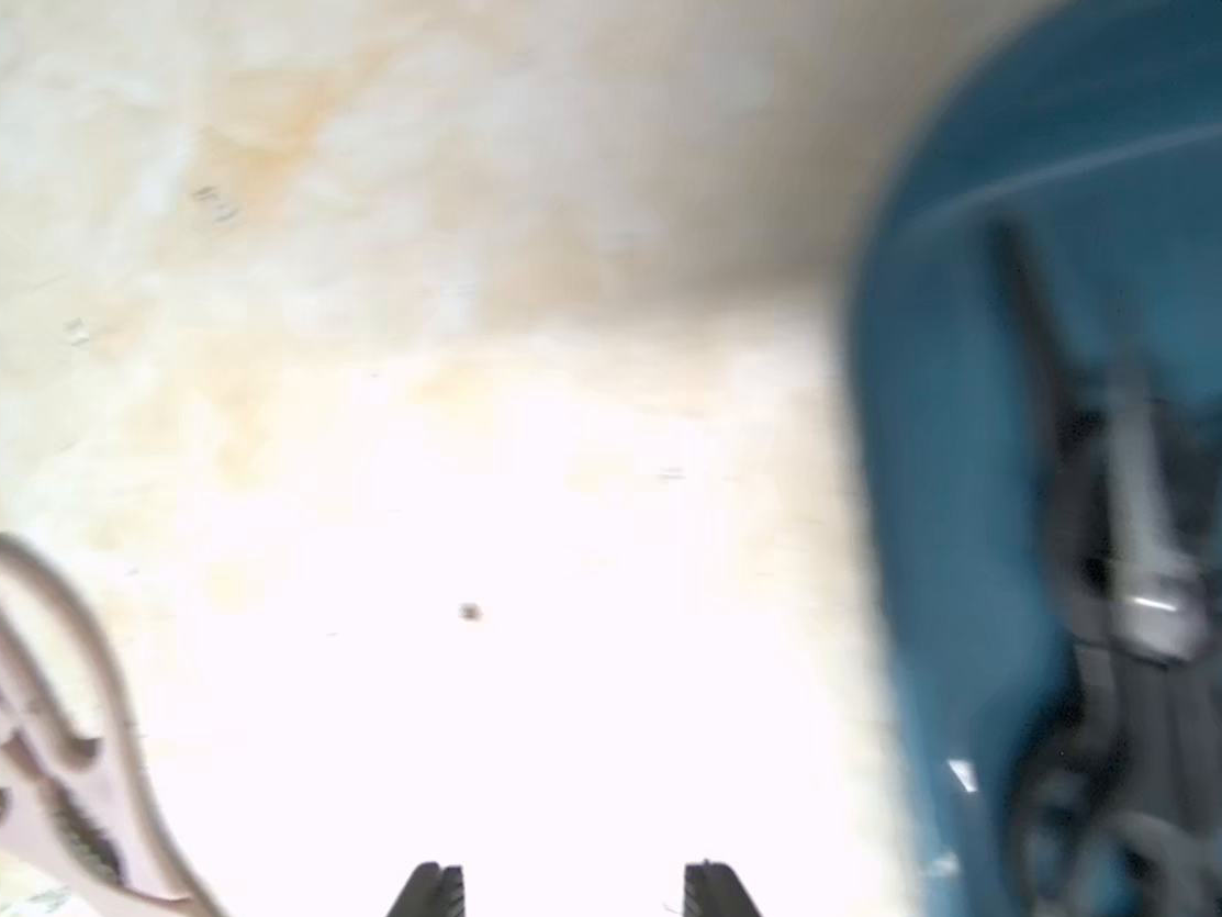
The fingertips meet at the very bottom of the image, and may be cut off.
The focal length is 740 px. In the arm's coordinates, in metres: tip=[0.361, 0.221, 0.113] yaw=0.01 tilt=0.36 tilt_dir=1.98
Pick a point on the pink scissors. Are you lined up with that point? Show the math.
Pink scissors: pixel (70, 809)
Spot straight below the gripper: (611, 641)
Offset right in the picture ~ -0.165 m
Offset up in the picture ~ -0.058 m
Picture right, in the arm's axes = (cos(yaw), sin(yaw)) = (cos(0.01), sin(0.01)) = (1.000, 0.010)
Picture up, in the arm's axes = (-sin(yaw), cos(yaw)) = (-0.010, 1.000)
Move = offset right * picture right + offset up * picture up = -0.165 * (1.000, 0.010) + (-0.058) * (-0.010, 1.000) = (-0.164, -0.060) m
Target = tip + move = (0.361, 0.221) + (-0.164, -0.060) = (0.197, 0.161) m
Length of the move = sqrt((-0.164)**2 + (-0.060)**2) = 0.175 m
Lined up (within 0.02 m)? 0.175 >= 0.02, so no
